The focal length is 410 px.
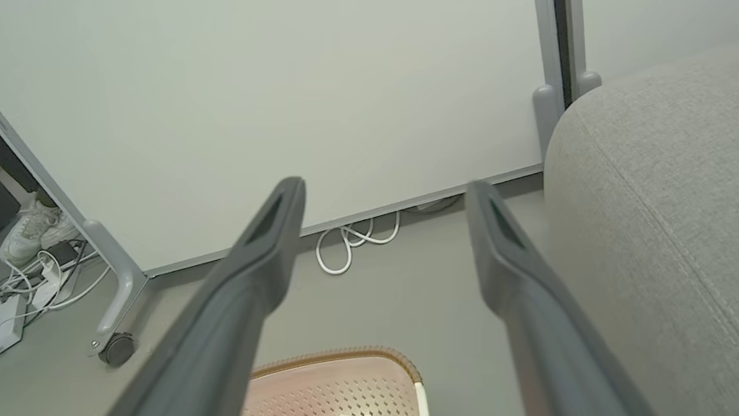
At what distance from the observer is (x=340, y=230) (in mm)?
968

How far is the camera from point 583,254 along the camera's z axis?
37.8 centimetres

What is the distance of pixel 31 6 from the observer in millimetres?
618

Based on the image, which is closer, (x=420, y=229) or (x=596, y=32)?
(x=596, y=32)

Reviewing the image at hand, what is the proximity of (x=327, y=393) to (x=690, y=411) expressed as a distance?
0.41m

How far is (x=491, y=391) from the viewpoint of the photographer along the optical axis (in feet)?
1.86

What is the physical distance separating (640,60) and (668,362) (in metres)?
0.61

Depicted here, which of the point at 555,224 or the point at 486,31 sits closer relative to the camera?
the point at 555,224

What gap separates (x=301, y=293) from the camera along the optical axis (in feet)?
2.76

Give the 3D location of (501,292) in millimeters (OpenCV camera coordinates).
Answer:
(26, 17, 82)

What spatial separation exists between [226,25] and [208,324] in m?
0.68

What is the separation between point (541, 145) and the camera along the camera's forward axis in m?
0.76

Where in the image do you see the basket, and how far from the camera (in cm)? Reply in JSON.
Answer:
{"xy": [334, 395], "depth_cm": 53.3}

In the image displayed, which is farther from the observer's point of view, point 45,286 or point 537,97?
point 45,286

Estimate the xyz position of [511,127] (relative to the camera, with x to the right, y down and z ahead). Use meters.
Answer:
(0.264, -0.151, 0.736)

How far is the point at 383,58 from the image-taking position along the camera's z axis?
662 millimetres

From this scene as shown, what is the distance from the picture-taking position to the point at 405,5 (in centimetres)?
61.1

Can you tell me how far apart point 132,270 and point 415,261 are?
2.089 ft
